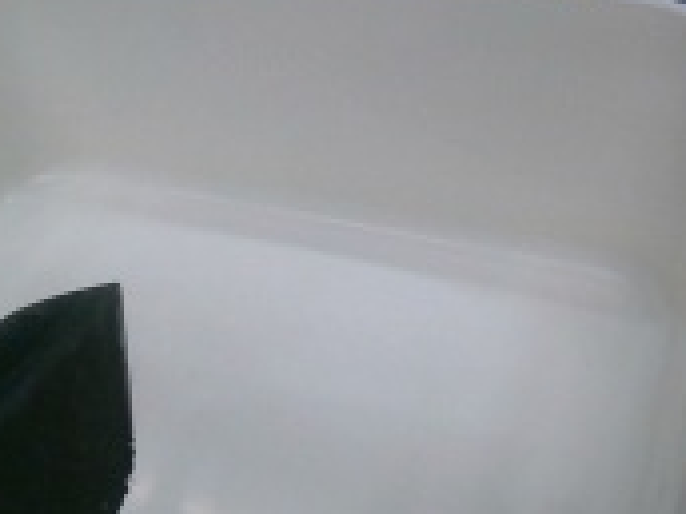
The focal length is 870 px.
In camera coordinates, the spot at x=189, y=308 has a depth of 298 mm.
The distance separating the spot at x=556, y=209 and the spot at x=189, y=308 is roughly 127 mm.
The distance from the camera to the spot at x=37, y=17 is 314 mm.
